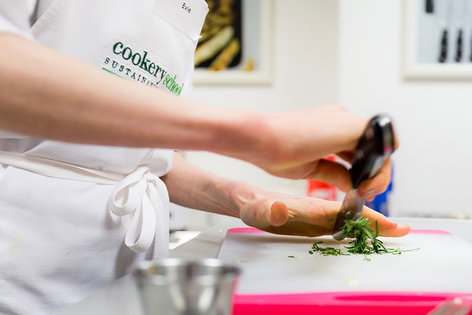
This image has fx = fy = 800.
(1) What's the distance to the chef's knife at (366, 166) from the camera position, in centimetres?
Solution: 86.3 centimetres
